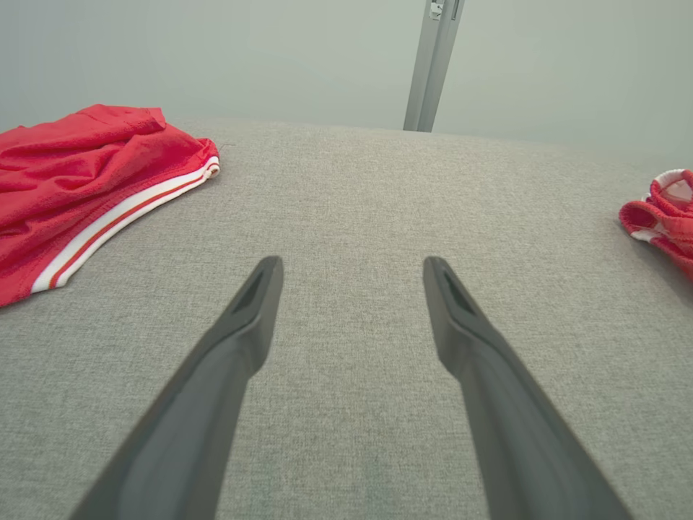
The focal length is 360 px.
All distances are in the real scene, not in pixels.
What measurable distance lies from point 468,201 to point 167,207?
242 mm

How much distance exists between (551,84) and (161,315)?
0.81 meters

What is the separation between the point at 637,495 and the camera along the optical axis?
6.24 inches

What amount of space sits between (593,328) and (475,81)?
616 mm

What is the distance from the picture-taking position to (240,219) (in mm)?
257

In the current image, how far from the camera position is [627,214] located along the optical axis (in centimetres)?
28.5

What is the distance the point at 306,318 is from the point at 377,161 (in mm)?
203

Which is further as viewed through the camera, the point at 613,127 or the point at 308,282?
the point at 613,127

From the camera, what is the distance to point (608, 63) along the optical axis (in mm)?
672

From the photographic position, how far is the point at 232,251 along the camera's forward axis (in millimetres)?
233

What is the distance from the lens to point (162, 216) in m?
0.25

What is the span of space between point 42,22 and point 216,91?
0.29 metres

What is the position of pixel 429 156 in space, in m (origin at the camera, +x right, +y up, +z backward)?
(0.086, 0.107, -0.366)

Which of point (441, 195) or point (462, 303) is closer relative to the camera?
point (462, 303)

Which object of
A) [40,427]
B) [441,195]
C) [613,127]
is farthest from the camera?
[613,127]

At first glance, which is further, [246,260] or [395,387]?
[246,260]

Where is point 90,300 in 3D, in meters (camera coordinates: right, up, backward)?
(-0.145, -0.023, -0.196)

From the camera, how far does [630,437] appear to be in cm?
17.5

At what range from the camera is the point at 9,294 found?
0.603ft

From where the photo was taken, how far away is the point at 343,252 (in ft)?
0.80

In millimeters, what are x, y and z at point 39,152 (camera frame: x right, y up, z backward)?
(-209, 73, -228)

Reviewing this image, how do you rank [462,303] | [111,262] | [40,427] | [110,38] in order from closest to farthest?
[462,303], [40,427], [111,262], [110,38]

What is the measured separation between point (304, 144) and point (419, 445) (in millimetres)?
297
